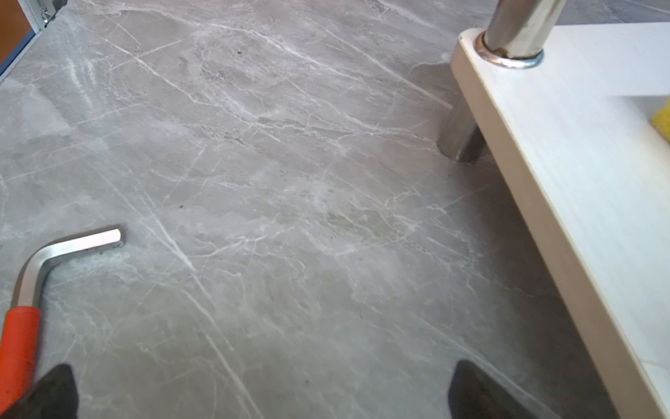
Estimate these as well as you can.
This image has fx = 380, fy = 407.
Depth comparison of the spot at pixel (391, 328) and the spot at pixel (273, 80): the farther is the spot at pixel (273, 80).
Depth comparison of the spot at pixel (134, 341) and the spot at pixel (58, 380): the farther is the spot at pixel (134, 341).
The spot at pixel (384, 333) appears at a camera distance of 18.4 centimeters.
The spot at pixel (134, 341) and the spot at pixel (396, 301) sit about 12.2 centimeters from each other.
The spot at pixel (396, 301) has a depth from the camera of 19.3 centimeters.
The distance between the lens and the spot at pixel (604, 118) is 17.5 centimeters.
